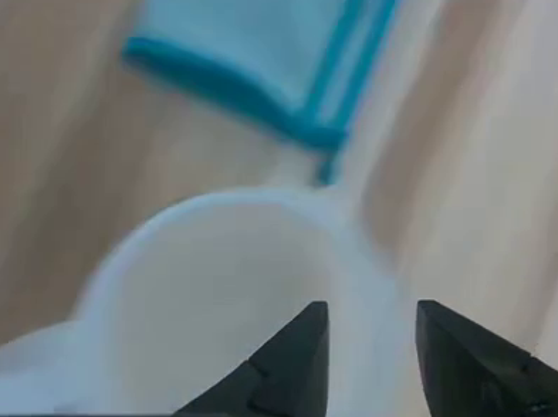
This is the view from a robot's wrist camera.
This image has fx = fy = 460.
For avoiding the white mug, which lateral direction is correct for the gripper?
right
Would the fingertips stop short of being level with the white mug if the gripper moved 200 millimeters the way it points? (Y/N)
N
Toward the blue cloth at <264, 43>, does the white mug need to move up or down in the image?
up
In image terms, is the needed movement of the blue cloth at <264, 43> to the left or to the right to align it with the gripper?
right
